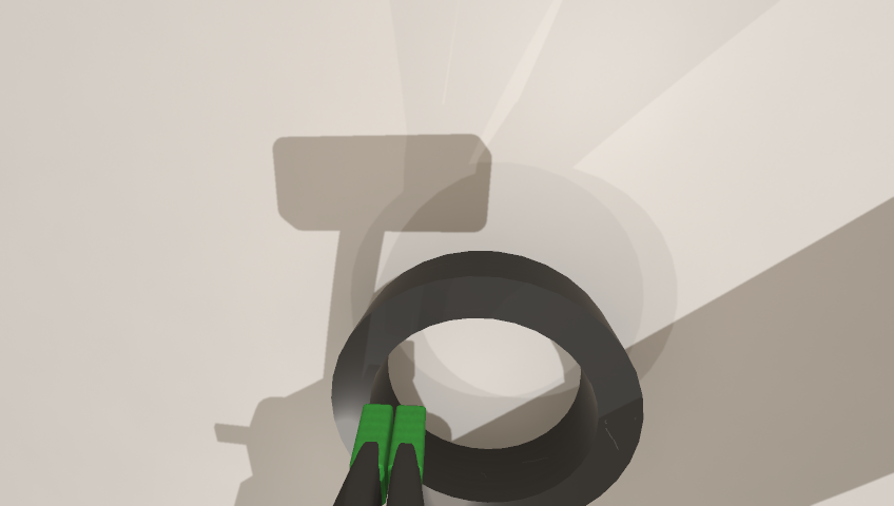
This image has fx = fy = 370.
[INFO] range to the roll of tape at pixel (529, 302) from gripper tips (mm): 51
[INFO] the spot at pixel (850, 337) alignment move from the gripper's centerline (mm): right 151; up 4
[INFO] the spot at pixel (228, 354) left-right relation to gripper: left
[INFO] forward gap from the fingertips along the tool axis to the spot at pixel (228, 354) (mm): 48
